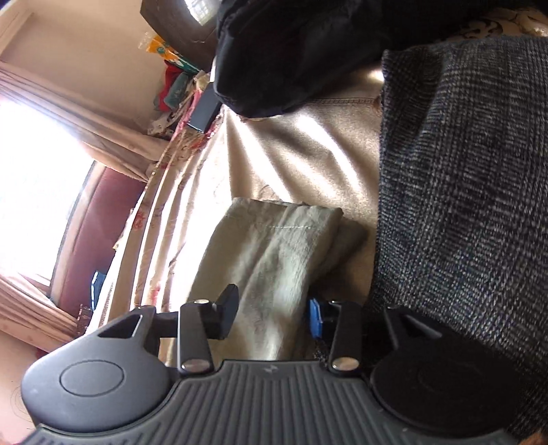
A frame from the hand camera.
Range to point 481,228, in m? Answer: 0.07
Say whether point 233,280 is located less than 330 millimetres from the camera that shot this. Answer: Yes.
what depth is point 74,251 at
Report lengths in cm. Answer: 167
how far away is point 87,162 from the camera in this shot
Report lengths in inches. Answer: 67
